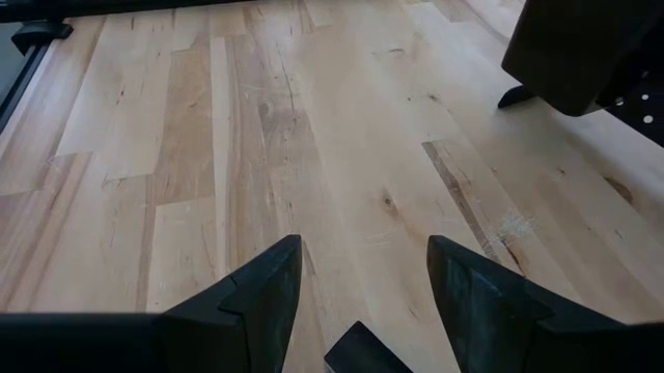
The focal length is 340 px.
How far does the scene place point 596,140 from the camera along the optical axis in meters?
0.302

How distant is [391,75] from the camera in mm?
363

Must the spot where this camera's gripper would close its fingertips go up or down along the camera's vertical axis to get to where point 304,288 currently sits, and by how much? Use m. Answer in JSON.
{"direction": "down", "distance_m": 0.045}

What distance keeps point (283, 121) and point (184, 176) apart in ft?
0.330

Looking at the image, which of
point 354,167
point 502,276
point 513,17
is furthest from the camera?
point 513,17

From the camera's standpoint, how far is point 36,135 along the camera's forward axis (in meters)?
0.299

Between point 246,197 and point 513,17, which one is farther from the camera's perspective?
point 513,17

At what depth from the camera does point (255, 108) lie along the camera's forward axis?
1.067 ft

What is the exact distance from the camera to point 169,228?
0.240 metres

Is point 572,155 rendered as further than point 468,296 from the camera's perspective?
Yes

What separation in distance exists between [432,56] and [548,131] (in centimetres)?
15.3

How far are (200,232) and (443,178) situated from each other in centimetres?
19.1

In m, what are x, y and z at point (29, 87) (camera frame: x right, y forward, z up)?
(-0.313, 0.343, 0.104)

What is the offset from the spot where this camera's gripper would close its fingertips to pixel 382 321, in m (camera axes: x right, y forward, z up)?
(0.019, 0.092, -0.062)

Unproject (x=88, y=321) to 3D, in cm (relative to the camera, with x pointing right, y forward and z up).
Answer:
(-2.6, 3.5, -1.4)

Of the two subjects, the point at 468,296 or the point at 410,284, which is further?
the point at 410,284

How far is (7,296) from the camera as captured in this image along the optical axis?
0.681 ft

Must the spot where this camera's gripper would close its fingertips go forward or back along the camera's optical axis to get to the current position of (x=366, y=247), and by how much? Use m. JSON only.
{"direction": "forward", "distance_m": 0.123}

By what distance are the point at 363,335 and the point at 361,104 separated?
0.725ft

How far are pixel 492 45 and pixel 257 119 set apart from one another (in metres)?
0.301

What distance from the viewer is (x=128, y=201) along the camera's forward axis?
255 millimetres

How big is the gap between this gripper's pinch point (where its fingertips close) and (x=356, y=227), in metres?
0.134

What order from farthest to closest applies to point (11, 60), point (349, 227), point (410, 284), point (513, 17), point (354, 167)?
point (513, 17), point (11, 60), point (354, 167), point (349, 227), point (410, 284)

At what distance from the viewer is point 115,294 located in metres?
0.209

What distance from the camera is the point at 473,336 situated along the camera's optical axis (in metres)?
0.077

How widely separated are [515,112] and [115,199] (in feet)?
1.186

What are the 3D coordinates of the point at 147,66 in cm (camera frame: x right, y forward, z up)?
(-20.5, 36.8, 13.5)
